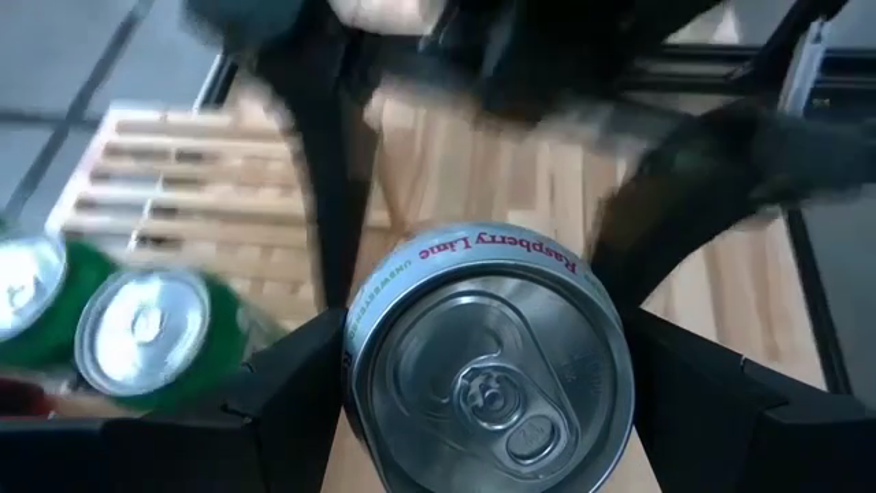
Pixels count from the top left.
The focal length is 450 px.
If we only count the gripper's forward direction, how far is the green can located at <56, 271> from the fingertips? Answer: 7.6cm more.
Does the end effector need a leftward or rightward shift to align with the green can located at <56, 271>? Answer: Should be left.
